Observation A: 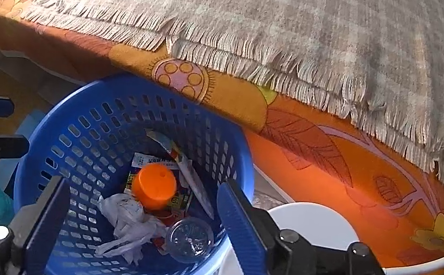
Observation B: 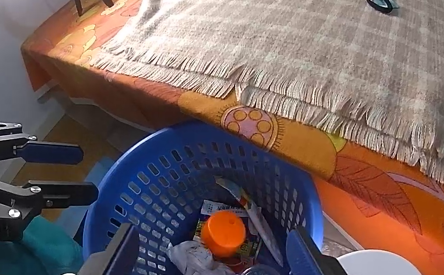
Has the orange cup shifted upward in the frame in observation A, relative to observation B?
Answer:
Yes.
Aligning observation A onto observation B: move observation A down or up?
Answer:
Down.
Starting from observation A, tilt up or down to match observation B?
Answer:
Up.
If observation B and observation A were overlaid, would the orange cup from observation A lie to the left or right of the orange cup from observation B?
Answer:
Left.
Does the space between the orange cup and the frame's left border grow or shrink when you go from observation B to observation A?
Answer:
Shrink.
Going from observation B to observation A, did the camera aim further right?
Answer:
Yes.
